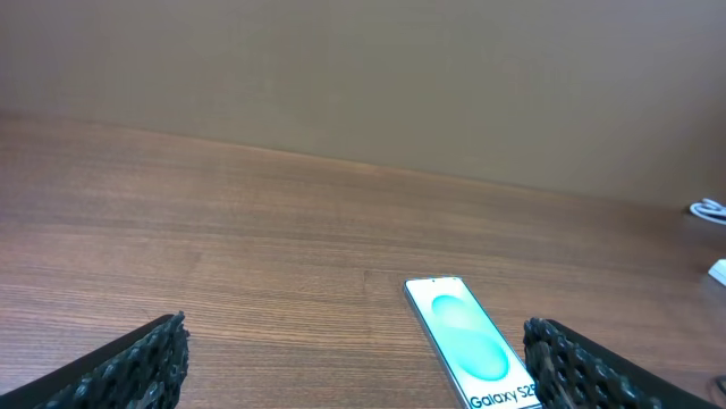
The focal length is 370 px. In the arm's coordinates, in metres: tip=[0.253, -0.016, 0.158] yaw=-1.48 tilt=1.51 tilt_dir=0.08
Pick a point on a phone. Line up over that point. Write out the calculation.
Phone: at (492, 382)
Spot straight below the gripper: below the image
Offset right in the image: about 0.138 m
Offset up in the image: about 0.118 m
Image right, in the arm's axes = (cos(yaw), sin(yaw)) = (cos(-1.48), sin(-1.48)) = (0.091, -0.996)
Image up, in the arm's axes = (-sin(yaw), cos(yaw)) = (0.996, 0.091)
Move = offset right * image right + offset up * image up = 0.138 * (0.091, -0.996) + 0.118 * (0.996, 0.091) = (0.130, -0.127) m
Target = tip + move = (0.253, -0.016) + (0.130, -0.127) = (0.383, -0.143) m
Distance to move = sqrt(0.130^2 + (-0.127)^2) = 0.182 m
Lined up before the move (within 0.02 m)? 0.182 >= 0.02, so no
